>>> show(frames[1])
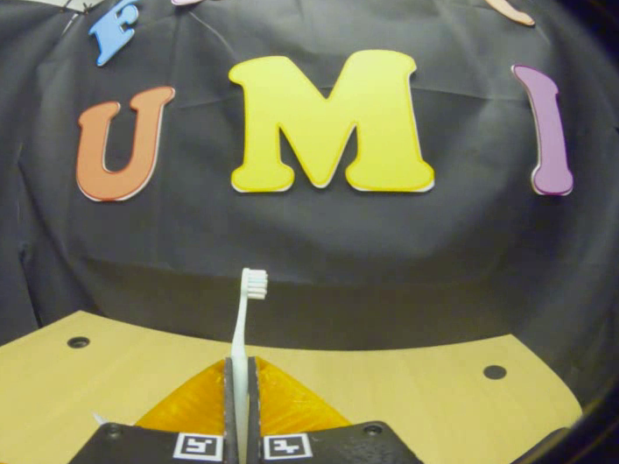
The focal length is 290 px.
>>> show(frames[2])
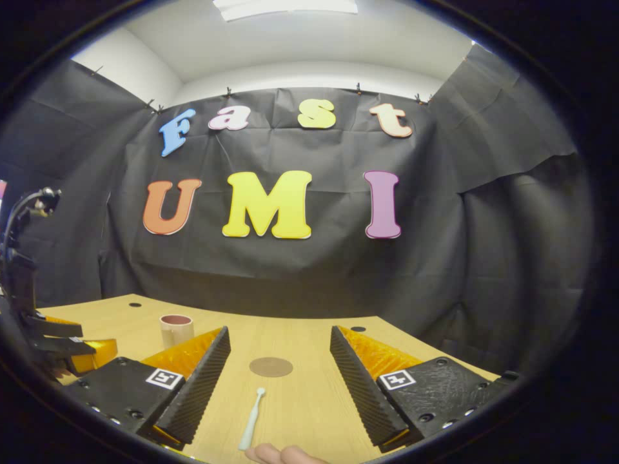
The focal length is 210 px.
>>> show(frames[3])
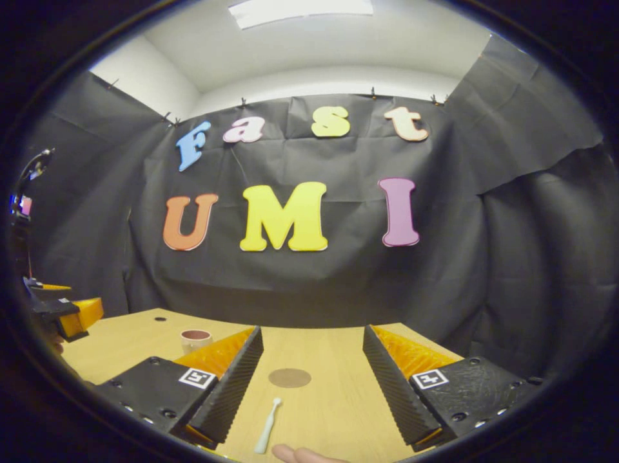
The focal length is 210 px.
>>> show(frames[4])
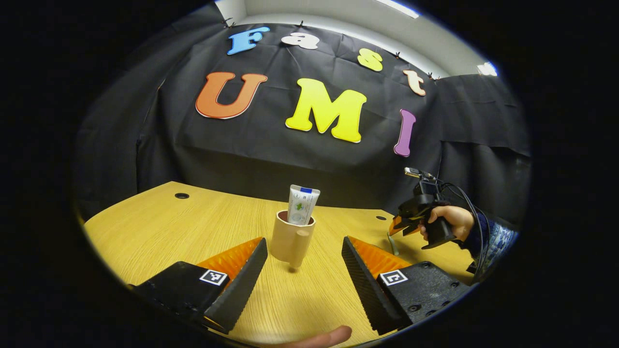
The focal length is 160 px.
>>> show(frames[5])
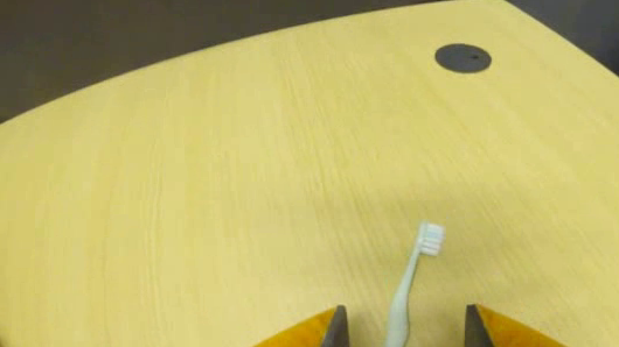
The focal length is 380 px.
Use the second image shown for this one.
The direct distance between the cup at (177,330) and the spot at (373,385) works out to four hundred thirty-three millimetres.
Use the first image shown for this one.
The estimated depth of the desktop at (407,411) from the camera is three hundred thirty-nine millimetres.
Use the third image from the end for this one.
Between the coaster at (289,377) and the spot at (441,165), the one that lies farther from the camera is the spot at (441,165).
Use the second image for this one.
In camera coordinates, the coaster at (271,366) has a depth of three hundred sixty-three millimetres.
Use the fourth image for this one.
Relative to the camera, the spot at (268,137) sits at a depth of five hundred seventy-six millimetres.
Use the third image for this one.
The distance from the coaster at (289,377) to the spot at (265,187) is eight hundred six millimetres.
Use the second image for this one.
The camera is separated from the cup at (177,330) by three hundred twenty-six millimetres.
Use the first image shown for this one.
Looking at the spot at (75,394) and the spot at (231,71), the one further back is the spot at (231,71).
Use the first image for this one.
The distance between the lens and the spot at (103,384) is three hundred fourteen millimetres.
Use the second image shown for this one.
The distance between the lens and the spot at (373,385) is sixty-six millimetres.
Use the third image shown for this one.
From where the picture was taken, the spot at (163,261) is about eight hundred thirty-four millimetres away.
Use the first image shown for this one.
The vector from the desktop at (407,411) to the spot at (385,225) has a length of three hundred fifty-three millimetres.
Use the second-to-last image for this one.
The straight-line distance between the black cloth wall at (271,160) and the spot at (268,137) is one hundred one millimetres.
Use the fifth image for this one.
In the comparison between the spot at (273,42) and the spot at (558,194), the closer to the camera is the spot at (558,194).
